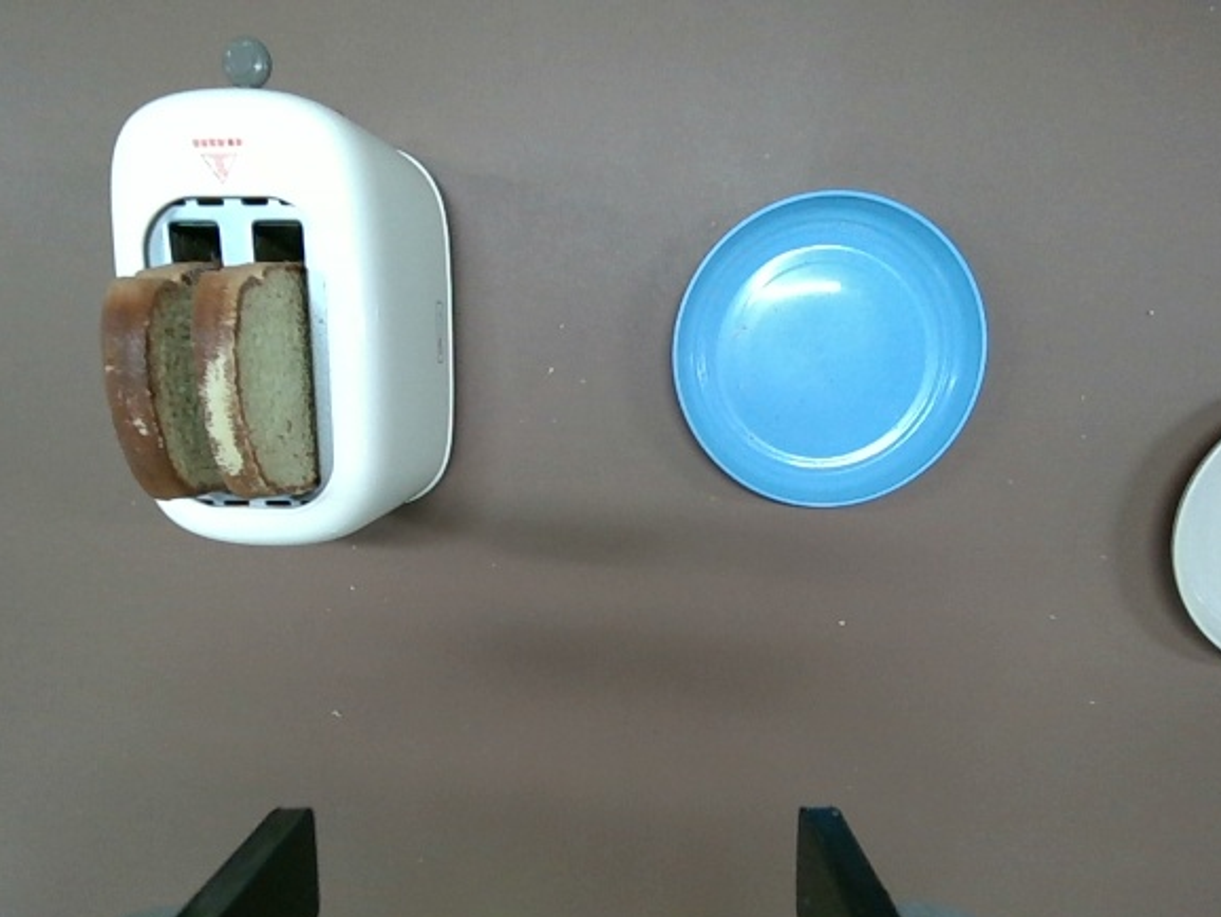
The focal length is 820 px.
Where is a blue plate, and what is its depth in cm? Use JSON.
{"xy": [831, 322], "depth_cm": 53.2}
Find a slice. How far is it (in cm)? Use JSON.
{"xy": [250, 315], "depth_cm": 34.9}
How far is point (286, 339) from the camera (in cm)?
38.6
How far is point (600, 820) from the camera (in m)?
0.626
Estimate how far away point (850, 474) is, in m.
0.547
